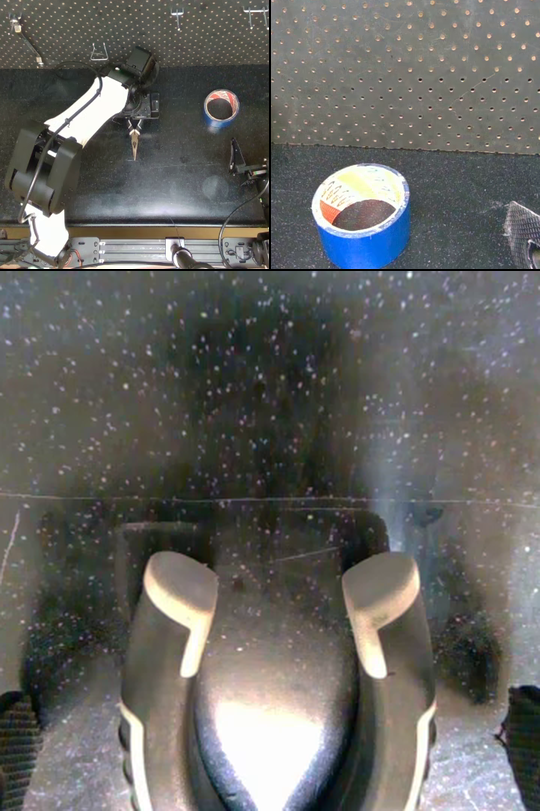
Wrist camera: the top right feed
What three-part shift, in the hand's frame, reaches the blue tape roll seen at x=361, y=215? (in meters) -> 0.026 left, then 0.149 down, then 0.134 forward
